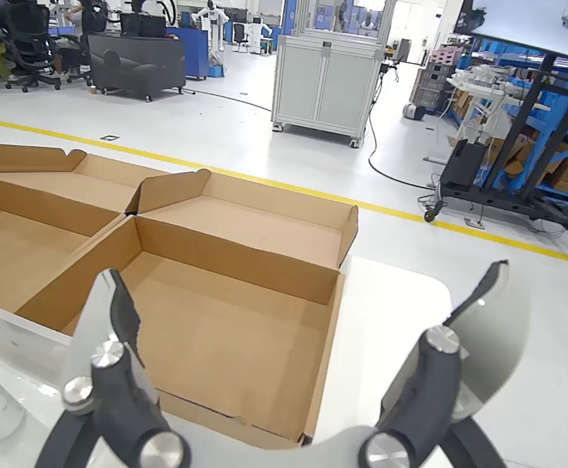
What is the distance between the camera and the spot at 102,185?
about 25 inches
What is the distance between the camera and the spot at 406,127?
about 135 inches
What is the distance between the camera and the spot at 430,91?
about 136 inches
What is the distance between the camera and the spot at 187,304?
about 16 inches
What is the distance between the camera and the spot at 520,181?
about 71 inches
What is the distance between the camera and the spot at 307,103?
about 101 inches
